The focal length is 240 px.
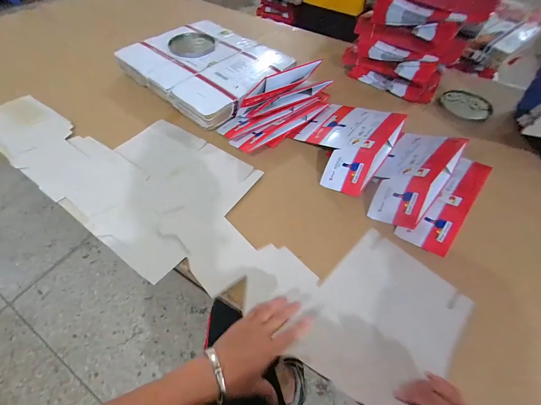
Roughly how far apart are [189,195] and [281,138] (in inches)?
12.50

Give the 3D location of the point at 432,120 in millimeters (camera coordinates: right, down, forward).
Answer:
(618, -313, 920)

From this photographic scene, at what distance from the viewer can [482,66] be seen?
5.113ft

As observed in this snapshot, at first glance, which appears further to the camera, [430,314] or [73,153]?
[73,153]

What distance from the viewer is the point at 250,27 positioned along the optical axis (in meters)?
1.070

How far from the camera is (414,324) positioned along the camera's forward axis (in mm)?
492

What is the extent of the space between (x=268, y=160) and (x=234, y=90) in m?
0.263

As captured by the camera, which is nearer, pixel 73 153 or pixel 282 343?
pixel 282 343

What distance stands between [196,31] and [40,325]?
1.394 meters

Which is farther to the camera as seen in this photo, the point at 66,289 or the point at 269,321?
the point at 66,289

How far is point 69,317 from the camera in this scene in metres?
1.060

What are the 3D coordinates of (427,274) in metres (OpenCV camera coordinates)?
(0.328, 0.150, 0.505)

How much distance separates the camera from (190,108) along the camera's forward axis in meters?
0.732

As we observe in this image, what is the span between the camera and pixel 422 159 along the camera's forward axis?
2.023 ft

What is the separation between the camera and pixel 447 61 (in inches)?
31.47

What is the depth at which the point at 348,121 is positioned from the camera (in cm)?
73.0

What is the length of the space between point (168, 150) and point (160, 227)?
24.7cm

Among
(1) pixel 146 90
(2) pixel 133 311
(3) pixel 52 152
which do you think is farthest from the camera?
(2) pixel 133 311

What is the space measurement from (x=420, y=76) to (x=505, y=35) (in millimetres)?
1305

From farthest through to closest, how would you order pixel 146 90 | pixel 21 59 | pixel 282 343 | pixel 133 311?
1. pixel 21 59
2. pixel 133 311
3. pixel 146 90
4. pixel 282 343

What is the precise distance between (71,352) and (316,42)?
180.3 cm

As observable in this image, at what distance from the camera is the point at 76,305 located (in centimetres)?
108.9

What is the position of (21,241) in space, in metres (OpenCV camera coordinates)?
(-1.288, 0.203, 1.249)
